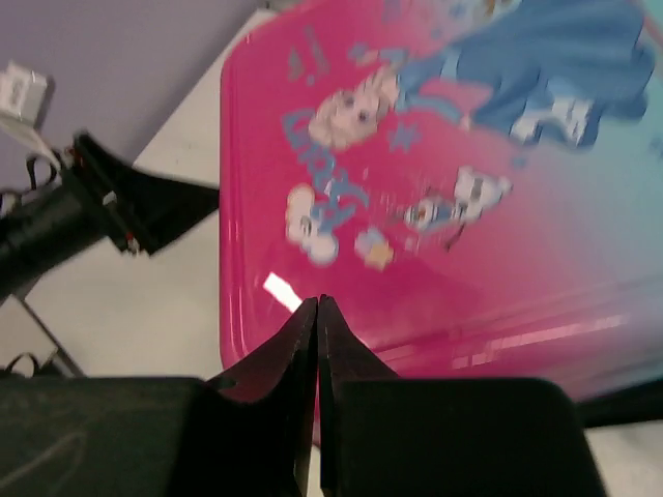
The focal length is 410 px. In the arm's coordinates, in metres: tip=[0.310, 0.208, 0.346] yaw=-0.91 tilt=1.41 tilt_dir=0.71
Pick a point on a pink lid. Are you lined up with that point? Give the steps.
Pink lid: at (466, 155)
Where the gripper would land, going straight down: (372, 361)
Gap right in the picture ≈ 0.068 m
Gap up in the picture ≈ 0.114 m
Picture right, in the arm's axes = (cos(yaw), sin(yaw)) = (cos(-0.91), sin(-0.91)) = (0.614, -0.790)
Picture up, in the arm's axes = (-sin(yaw), cos(yaw)) = (0.790, 0.614)
Move = gap right × picture right + gap up × picture up = 0.068 × (0.614, -0.790) + 0.114 × (0.790, 0.614) = (0.132, 0.016) m
New position = tip + move = (0.310, 0.208) + (0.132, 0.016) = (0.442, 0.224) m
Distance to move = √(0.132² + 0.016²) = 0.133 m
Lined up (within 0.02 m)? 0.133 ≥ 0.02, so no
